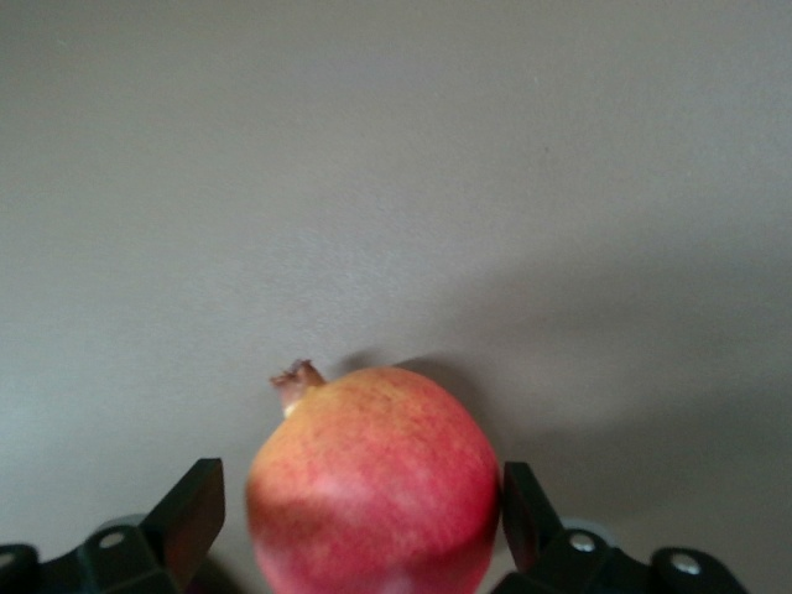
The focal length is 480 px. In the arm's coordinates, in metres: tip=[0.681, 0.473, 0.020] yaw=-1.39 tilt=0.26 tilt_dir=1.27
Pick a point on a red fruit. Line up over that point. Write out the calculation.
Red fruit: pixel (370, 483)
Going straight down, the gripper lands at: (367, 473)
Error right in the picture ≈ 0.014 m
Error up in the picture ≈ 0.013 m (measured in the arm's xy plane; from this camera angle, the point appears below the landing spot)
Picture right, in the arm's axes = (cos(yaw), sin(yaw)) = (cos(-1.39), sin(-1.39)) = (0.180, -0.984)
Picture up, in the arm's axes = (-sin(yaw), cos(yaw)) = (0.984, 0.180)
Move = error right × picture right + error up × picture up = 0.014 × (0.180, -0.984) + 0.013 × (0.984, 0.180) = (0.015, -0.011) m
New position = tip + move = (0.681, 0.473) + (0.015, -0.011) = (0.696, 0.462) m
Length of the move = √(0.015² + (-0.011)²) = 0.019 m
Lined up already (within 0.02 m)? 0.019 < 0.02, so yes
